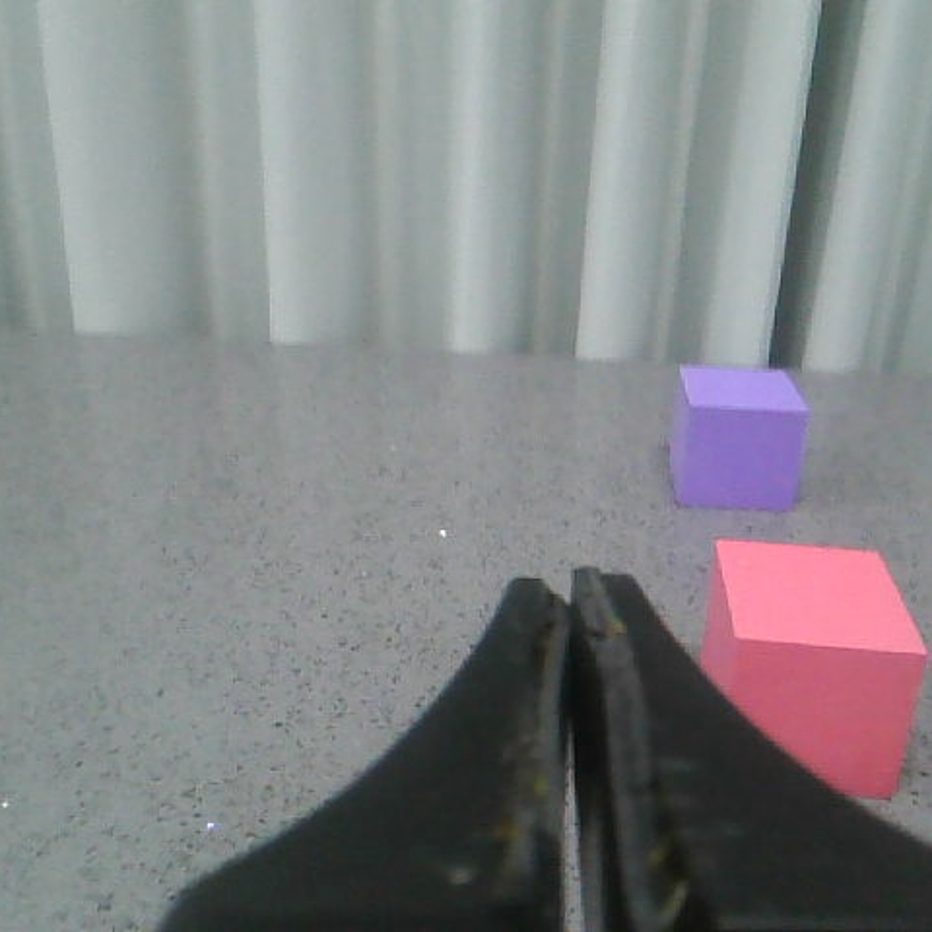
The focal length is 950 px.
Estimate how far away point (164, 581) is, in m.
0.417
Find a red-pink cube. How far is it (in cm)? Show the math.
Pixel: (812, 645)
Endpoints: (704, 652), (922, 681)
Apparent size = √((922 − 704)² + (681 − 652)²) = 220 px
Physical size ≈ 7.5 cm
Distance from the camera = focal length × physical size ÷ apparent size = 950 × 7.5 ÷ 220 = 32.4 cm
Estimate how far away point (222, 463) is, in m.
0.524
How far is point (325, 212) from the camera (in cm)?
69.4
